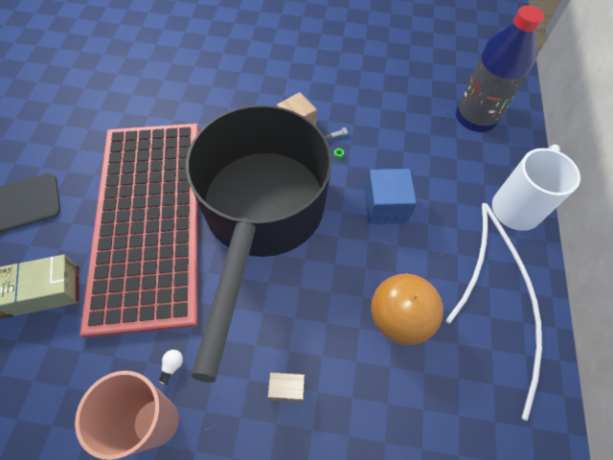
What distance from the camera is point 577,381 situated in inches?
19.05

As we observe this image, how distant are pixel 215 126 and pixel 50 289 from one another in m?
0.269

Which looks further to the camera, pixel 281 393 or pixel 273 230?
pixel 273 230

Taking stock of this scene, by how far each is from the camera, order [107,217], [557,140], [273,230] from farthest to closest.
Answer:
1. [557,140]
2. [107,217]
3. [273,230]

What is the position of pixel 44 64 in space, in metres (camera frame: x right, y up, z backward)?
(-0.427, 0.269, -0.697)

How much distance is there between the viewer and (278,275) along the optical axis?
1.757 ft

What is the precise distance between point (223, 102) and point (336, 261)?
1.038ft

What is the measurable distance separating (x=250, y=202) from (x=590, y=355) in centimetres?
66.7

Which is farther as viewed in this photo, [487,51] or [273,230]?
[487,51]

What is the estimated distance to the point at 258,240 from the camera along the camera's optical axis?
1.644 ft

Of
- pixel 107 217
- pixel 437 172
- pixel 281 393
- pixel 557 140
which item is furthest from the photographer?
pixel 557 140

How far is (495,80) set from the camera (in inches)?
22.26

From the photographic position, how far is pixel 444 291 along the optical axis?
0.530 metres

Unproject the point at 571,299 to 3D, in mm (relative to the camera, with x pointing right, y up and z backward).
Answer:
(526, -138, -849)

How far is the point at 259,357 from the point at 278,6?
0.624 metres

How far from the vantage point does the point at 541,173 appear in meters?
0.559

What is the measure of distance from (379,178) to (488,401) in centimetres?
28.5

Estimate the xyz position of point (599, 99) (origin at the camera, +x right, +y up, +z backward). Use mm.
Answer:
(586, 262, -856)

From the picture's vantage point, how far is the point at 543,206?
1.698ft

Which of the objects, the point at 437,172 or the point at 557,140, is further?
the point at 557,140

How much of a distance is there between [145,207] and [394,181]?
32.4cm

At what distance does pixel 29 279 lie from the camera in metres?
0.485

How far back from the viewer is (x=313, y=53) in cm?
72.3
